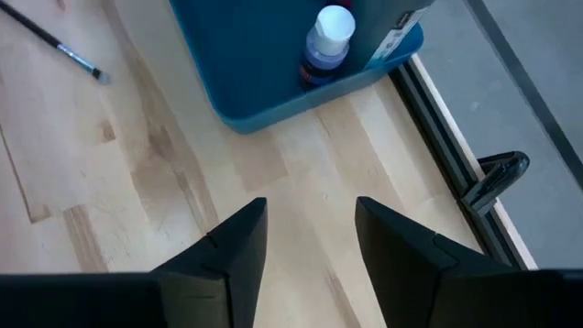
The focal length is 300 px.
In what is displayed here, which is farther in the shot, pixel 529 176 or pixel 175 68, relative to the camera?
pixel 529 176

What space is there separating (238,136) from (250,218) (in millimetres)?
205

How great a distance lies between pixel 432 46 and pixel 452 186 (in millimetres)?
1229

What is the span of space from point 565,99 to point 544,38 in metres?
0.305

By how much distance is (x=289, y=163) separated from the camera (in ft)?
0.934

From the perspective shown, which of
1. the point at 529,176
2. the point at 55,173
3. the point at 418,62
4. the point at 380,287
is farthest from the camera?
the point at 529,176

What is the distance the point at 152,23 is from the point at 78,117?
4.57 inches

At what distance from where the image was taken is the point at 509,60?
133.1cm

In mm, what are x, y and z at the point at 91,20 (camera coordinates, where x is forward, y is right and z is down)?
(289, -197, -141)

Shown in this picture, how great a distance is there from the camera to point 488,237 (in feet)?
0.911

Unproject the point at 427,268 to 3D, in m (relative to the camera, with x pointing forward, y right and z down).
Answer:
(0.062, 0.028, 0.022)

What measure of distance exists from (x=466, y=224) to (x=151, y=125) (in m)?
0.316

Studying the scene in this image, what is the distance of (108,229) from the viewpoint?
0.839 feet

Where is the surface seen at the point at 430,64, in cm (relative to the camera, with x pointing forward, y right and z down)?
(128.1, 59.9, -42.9)

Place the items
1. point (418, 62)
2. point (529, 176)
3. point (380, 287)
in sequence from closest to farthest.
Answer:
point (380, 287) → point (418, 62) → point (529, 176)

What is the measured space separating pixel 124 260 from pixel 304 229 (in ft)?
0.518

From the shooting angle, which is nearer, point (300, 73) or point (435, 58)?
point (300, 73)

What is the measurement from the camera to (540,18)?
1.394m

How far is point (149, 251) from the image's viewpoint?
0.841 ft

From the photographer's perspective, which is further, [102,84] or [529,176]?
[529,176]

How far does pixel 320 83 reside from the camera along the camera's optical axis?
25.9 cm

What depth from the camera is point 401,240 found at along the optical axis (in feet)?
0.237

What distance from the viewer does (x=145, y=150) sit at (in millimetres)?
272
